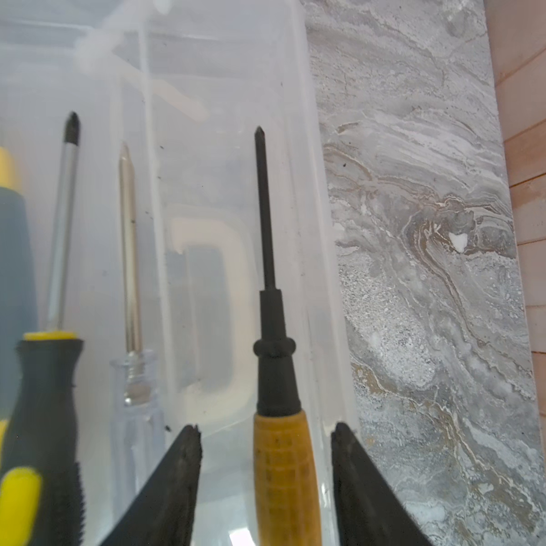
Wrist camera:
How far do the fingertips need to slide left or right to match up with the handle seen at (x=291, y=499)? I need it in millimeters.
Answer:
right 9 mm
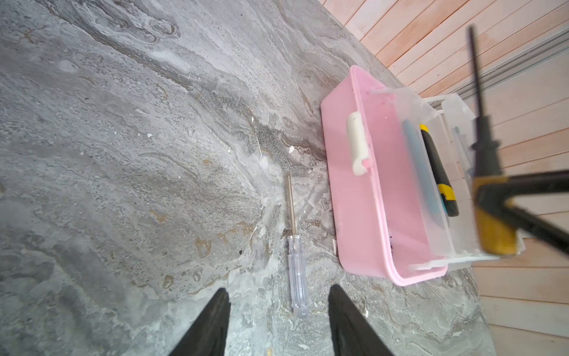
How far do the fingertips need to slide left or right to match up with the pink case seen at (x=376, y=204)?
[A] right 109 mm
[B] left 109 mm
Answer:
A
